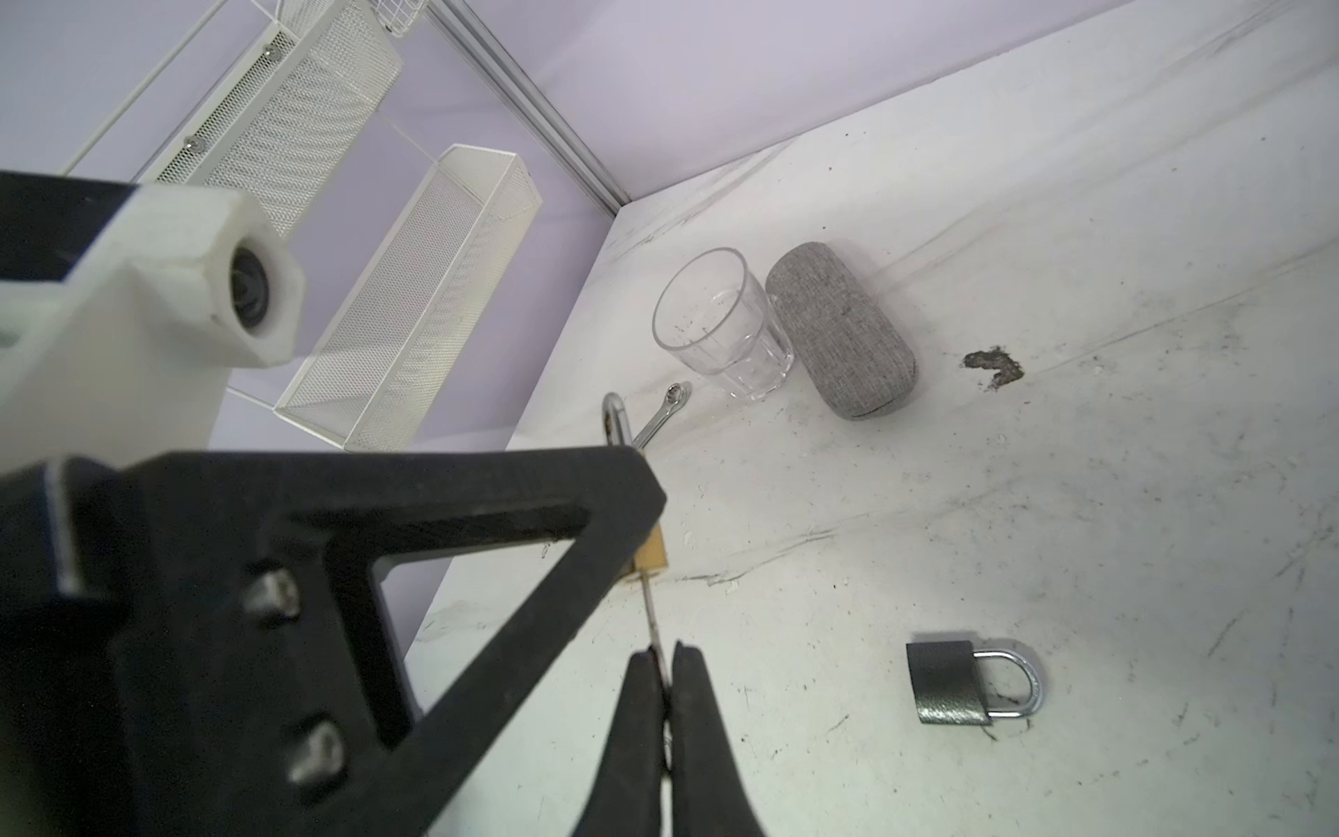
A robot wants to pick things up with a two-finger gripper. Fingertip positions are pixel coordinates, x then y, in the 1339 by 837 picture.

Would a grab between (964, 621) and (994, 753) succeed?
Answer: Yes

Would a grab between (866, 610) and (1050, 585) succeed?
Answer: No

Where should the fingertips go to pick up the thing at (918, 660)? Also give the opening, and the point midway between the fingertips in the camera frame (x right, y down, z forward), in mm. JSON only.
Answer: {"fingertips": [[955, 617], [997, 757]], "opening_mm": 53, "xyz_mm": [144, 119, 215]}

